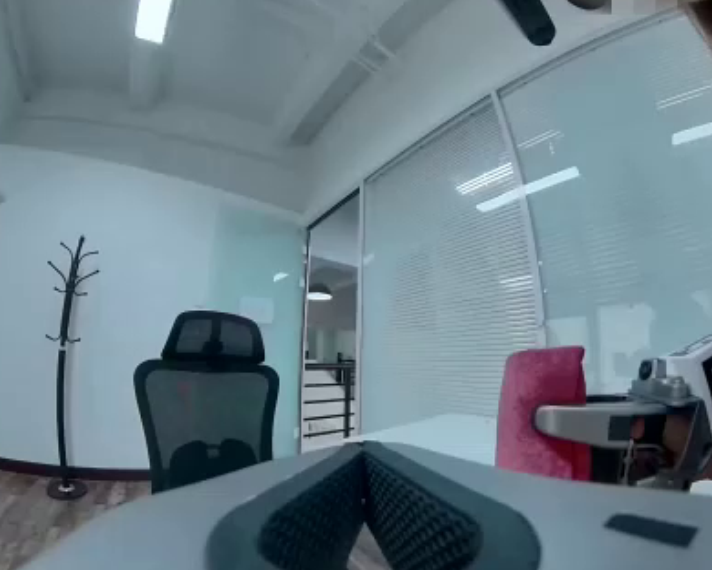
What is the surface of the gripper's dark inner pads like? Covered in small raised bumps
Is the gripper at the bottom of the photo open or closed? The gripper is closed, with its fingertips together.
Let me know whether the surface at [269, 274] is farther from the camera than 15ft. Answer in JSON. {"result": false}
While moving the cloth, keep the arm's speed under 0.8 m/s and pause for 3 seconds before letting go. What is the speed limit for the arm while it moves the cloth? 0.8 m/s
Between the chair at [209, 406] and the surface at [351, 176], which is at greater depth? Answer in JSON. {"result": "surface at [351, 176]"}
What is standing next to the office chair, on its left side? A black coat rack is standing to the left of the office chair.
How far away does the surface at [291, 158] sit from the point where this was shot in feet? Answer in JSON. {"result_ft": 9.8}
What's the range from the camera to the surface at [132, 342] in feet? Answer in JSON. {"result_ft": 5.7}
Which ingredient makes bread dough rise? Yeast
